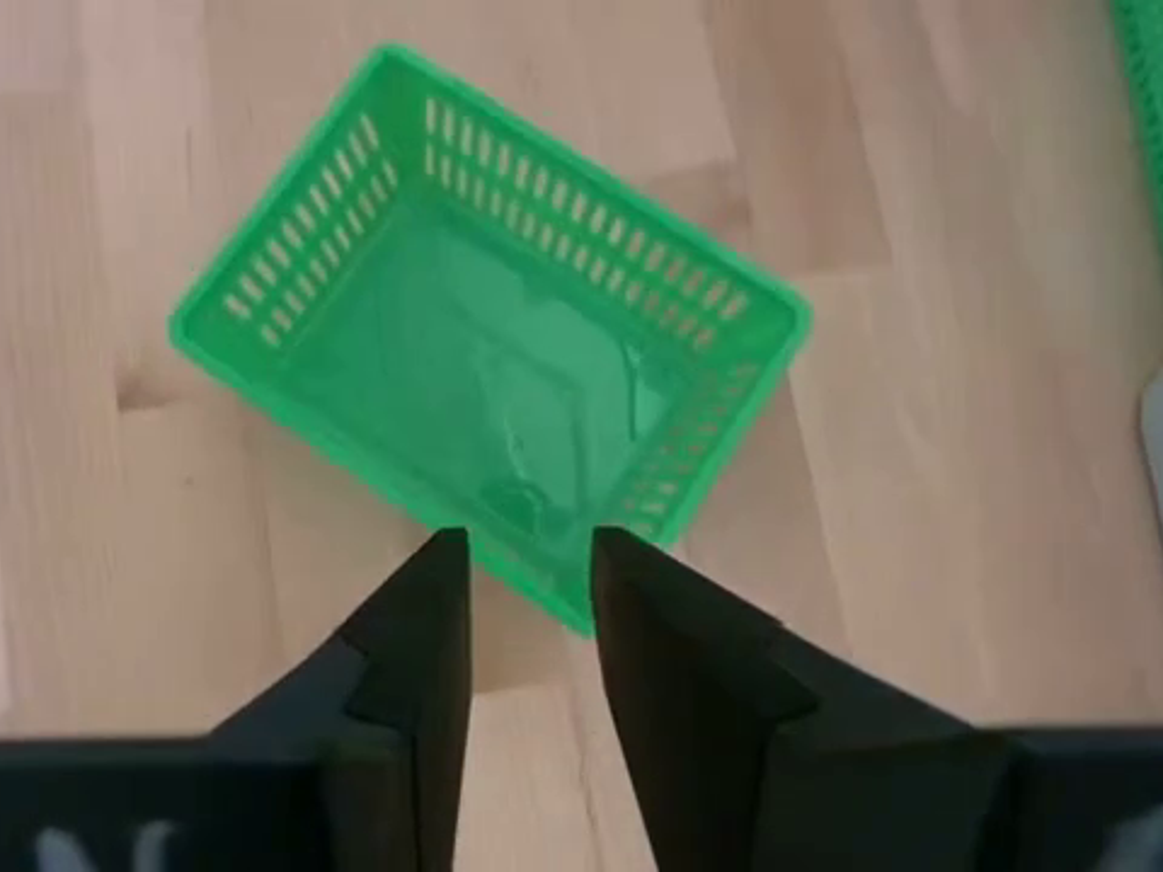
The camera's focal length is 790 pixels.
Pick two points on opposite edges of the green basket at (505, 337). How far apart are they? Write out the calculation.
Physical span ≈ 14.8 cm
Edge pixels: (279, 179), (711, 480)
Span in pixels = sqrt((711 - 279)^2 + (480 - 179)^2) = 527 px
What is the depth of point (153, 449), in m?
0.282
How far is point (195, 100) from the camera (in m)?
0.293
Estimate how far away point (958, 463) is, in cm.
27.2
